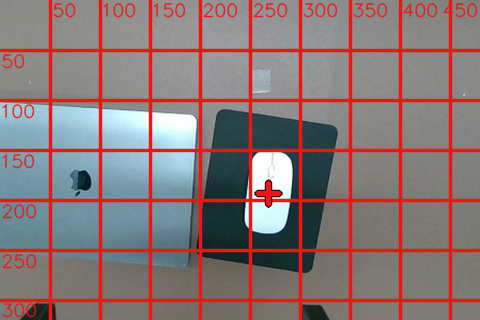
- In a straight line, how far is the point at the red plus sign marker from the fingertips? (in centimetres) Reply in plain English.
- Distance from the fingertips to the point at the red plus sign marker: 41.0 cm.
